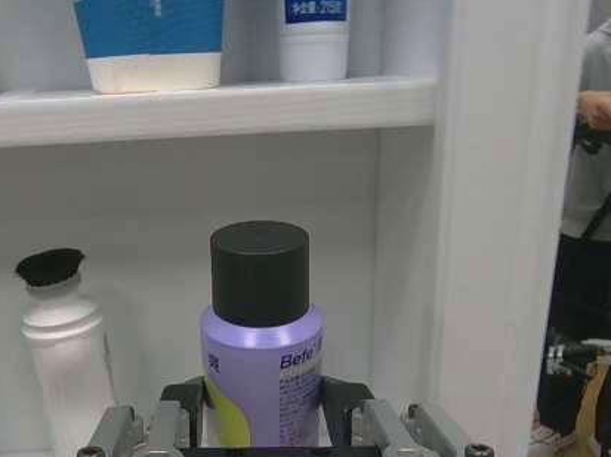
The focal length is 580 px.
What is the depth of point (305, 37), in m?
0.261
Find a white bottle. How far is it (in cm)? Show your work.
Location: (62, 346)
Endpoints: (31, 364), (106, 343)
Span in the image = √((106 − 31)² + (364 − 343)²) = 78 px
Real span ≈ 3.8 cm
Distance = focal length × real span ÷ span in the image = 580 × 3.8 ÷ 78 = 28.3 cm
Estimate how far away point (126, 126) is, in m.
0.228
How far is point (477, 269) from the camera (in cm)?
23.0
